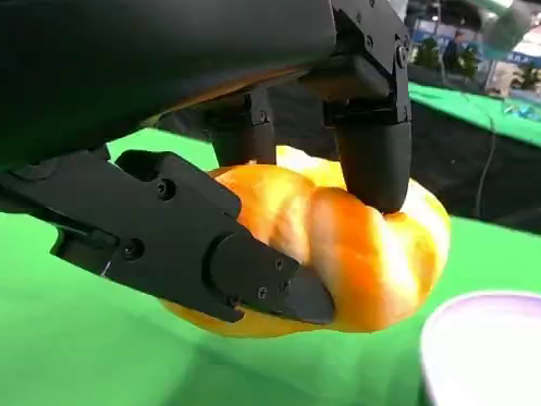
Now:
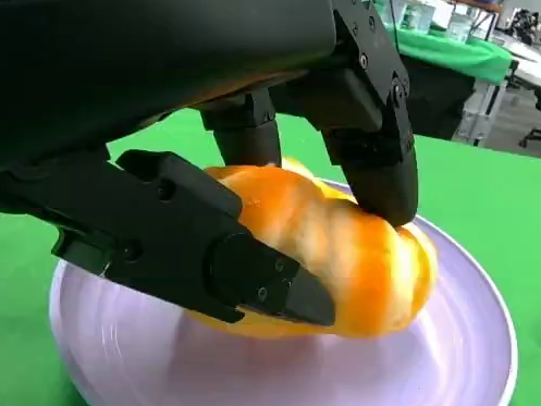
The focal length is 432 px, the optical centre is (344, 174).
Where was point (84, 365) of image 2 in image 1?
out of view
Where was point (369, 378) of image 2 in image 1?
out of view
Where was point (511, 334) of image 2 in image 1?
out of view
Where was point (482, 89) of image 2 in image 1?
out of view
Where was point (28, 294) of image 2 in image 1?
[375, 393]
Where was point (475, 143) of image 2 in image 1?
out of view
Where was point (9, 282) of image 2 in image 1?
[356, 379]
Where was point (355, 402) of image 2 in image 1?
out of view
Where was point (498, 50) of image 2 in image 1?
out of view
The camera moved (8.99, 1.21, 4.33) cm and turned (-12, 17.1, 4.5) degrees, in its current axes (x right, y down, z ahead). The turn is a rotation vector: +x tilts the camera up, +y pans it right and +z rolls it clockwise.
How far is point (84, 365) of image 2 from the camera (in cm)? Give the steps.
Same point in image 1: out of view, so can't triangulate
Depth: about 13.4 cm
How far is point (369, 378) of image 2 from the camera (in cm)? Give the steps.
Same point in image 1: out of view, so can't triangulate
Depth: about 17.6 cm
